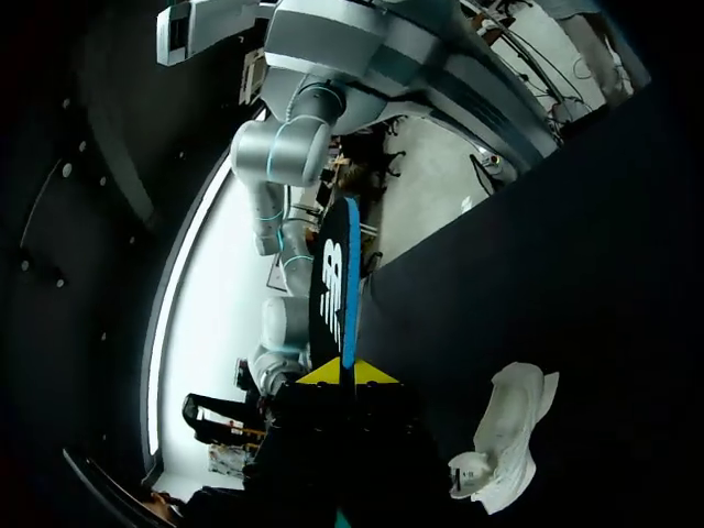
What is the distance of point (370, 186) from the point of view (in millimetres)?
3348

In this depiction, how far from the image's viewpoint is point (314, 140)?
1.224 feet

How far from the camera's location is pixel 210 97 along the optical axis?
97.07 inches

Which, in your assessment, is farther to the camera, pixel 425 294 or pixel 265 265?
pixel 265 265

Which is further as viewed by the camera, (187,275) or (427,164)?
(187,275)

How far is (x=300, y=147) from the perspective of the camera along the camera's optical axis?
0.365m

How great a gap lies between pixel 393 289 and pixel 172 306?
3.130 meters

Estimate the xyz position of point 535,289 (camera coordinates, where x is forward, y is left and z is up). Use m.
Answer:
(0.307, -0.319, -0.035)

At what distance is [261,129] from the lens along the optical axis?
0.343 m

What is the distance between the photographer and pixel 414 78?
14.29 inches

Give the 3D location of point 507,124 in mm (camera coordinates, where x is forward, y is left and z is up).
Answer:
(478, -476, 438)

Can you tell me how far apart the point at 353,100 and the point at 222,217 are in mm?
3268

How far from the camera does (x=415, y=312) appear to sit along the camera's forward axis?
64.4 cm

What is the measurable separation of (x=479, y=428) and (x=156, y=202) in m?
3.900

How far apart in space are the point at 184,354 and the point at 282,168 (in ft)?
10.399

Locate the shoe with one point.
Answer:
(506, 441)

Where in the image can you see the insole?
[336,290]

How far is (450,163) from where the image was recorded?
1893 mm

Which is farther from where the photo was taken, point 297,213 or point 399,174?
point 297,213
